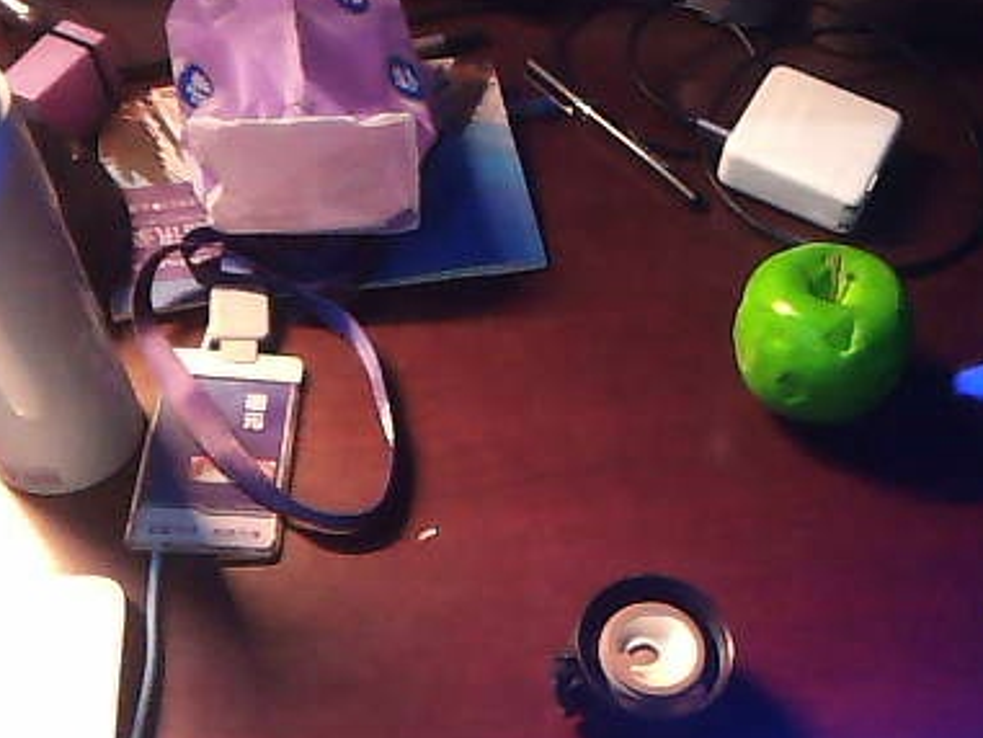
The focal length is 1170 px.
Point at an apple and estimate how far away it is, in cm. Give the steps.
Pixel: (821, 329)
Edge pixels: (821, 243), (821, 421)
Span in the image = 421 - 243 = 178 px
True span ≈ 8.0 cm
Distance from the camera = focal length × true span / span in the image = 1170 × 8.0 / 178 = 52.6 cm
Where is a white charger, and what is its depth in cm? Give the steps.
Pixel: (808, 143)
Edge pixels: (742, 119), (877, 176)
Span in the image = √((877 - 742)² + (176 - 119)²) = 147 px
True span ≈ 7.9 cm
Distance from the camera = focal length × true span / span in the image = 1170 × 7.9 / 147 = 62.9 cm
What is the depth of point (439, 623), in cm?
48.7
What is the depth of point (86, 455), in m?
0.491
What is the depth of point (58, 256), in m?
0.417
